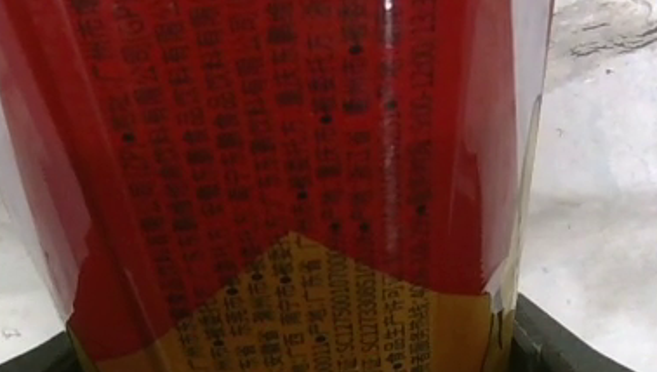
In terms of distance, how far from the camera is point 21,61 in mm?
69

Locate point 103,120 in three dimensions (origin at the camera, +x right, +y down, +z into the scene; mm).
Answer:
(-21, -6, 71)

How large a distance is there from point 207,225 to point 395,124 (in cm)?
2.2

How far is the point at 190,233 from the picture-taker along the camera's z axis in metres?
0.08

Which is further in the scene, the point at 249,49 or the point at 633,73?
the point at 633,73

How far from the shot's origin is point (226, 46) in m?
0.07

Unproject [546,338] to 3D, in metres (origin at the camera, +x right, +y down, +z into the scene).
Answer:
(0.032, 0.023, 0.110)

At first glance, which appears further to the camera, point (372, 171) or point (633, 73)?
point (633, 73)

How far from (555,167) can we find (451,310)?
0.08 metres

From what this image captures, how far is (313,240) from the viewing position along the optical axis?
0.260ft

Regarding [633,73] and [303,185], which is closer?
[303,185]

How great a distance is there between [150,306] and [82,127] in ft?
0.07

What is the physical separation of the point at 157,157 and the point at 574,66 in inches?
3.94

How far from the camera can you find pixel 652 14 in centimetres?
14.3

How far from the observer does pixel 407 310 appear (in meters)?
0.09

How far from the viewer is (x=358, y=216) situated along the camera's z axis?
78 millimetres

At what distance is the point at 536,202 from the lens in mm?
162

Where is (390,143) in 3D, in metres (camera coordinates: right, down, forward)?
(0.006, -0.004, 0.075)

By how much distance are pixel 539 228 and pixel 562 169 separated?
15mm

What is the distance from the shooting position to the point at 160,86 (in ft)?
0.23
